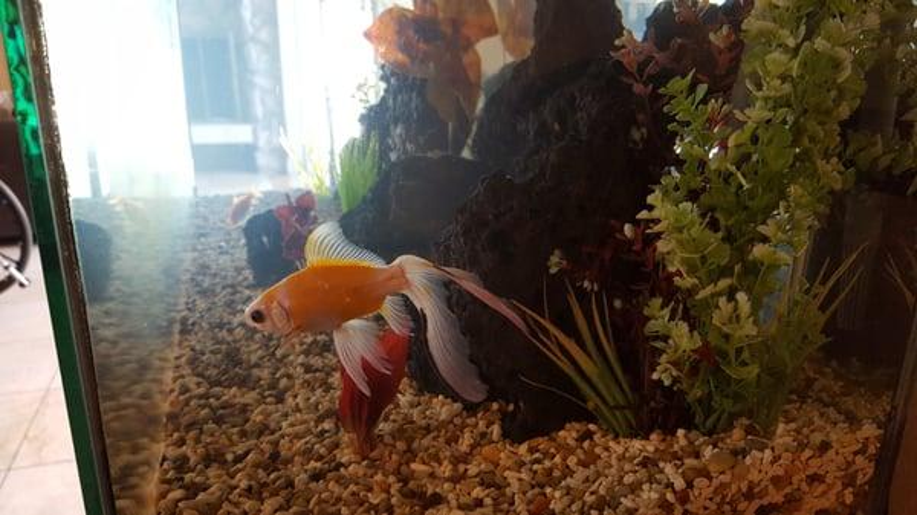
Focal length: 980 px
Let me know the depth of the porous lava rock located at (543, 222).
Approximately 53.0 centimeters.
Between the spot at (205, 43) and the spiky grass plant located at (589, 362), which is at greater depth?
The spiky grass plant located at (589, 362).
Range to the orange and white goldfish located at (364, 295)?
Approximately 50.8 centimeters.
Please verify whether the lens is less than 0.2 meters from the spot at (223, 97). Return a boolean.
False
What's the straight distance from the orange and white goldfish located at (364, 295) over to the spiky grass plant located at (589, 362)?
Approximately 13.8 centimeters.
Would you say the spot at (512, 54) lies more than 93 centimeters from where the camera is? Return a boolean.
False
